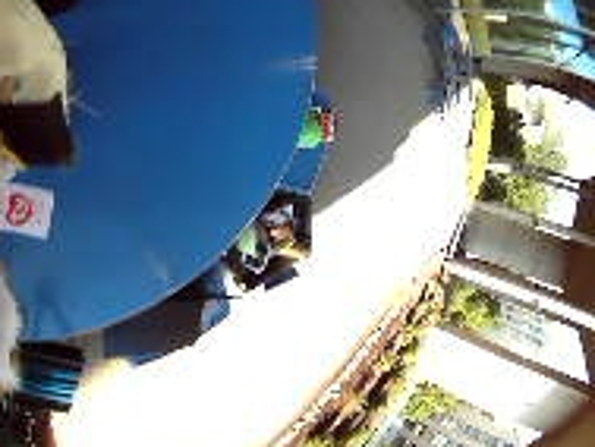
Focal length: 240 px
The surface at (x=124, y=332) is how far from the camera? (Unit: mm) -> 574
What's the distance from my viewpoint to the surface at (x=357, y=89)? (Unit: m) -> 1.998
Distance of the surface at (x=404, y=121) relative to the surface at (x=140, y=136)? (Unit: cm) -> 344.0
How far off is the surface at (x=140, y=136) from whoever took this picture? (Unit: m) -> 0.290
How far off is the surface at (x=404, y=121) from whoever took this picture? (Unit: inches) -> 117.5
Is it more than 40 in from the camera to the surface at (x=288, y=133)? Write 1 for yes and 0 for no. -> 0
